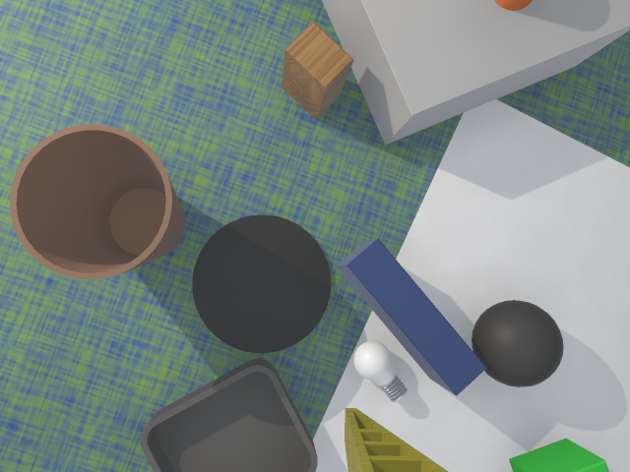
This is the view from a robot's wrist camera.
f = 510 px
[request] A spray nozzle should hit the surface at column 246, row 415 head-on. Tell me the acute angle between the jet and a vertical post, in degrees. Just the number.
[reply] 0
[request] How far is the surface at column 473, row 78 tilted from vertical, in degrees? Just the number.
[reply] 90
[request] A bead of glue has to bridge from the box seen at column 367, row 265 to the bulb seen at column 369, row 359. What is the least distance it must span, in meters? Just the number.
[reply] 0.010
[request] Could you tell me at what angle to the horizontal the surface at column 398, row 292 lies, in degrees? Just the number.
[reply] 0
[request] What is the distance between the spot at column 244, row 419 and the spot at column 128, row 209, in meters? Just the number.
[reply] 0.163
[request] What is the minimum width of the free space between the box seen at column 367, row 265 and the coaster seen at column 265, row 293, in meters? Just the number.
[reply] 0.005
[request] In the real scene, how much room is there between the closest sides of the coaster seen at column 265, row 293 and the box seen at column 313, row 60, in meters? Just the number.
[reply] 0.075
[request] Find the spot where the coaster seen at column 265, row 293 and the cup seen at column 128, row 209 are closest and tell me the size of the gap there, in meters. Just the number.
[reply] 0.016
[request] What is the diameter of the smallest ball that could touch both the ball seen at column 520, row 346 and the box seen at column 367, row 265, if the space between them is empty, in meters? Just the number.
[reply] 0.005
